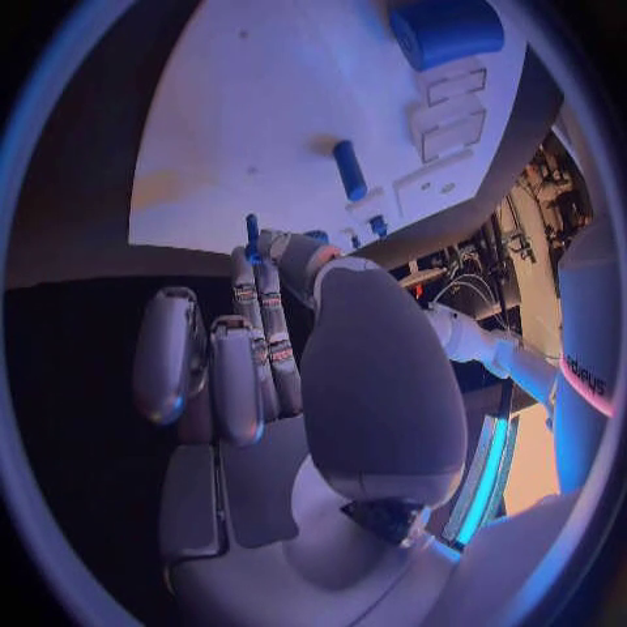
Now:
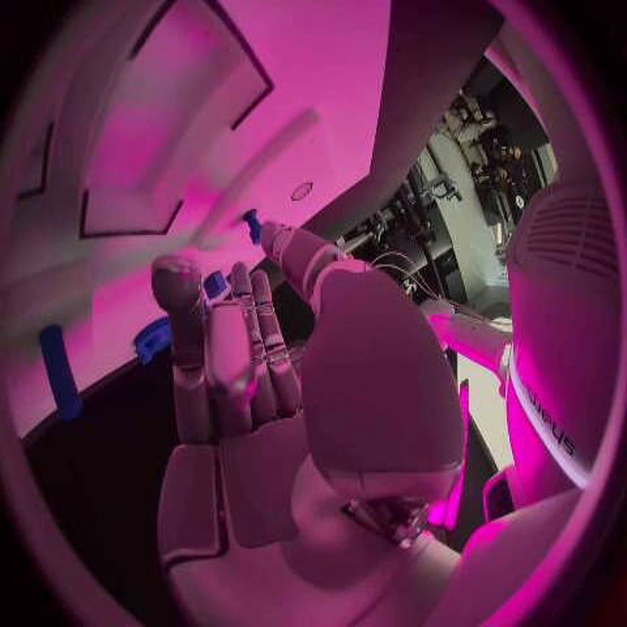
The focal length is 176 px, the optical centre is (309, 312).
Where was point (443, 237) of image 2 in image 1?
[515, 291]
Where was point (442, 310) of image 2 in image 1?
[506, 339]
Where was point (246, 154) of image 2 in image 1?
[445, 154]
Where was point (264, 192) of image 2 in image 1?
[437, 177]
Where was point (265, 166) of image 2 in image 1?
[447, 164]
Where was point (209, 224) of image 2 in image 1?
[411, 177]
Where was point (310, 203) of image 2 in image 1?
[441, 200]
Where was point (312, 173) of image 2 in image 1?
[455, 180]
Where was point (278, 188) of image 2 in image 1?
[441, 179]
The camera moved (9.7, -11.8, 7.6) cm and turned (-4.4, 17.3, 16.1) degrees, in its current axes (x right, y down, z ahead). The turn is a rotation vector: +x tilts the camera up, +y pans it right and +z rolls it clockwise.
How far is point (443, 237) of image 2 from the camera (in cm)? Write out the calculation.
Same point in image 1: (515, 291)
Lens distortion: too large to triangulate
Depth ≈ 113.2 cm
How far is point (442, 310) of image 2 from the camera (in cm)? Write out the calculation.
Same point in image 1: (506, 339)
Lens distortion: too large to triangulate
Depth ≈ 42.2 cm
